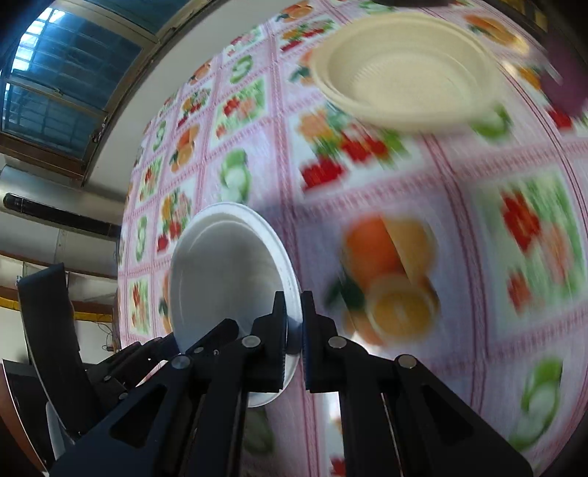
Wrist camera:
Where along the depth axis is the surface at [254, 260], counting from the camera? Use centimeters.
16.7
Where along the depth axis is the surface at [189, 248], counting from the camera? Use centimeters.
16.1
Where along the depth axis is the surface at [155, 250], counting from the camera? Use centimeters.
29.6
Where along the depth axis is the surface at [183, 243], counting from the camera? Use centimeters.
15.9
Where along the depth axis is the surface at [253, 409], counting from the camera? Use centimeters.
16.1
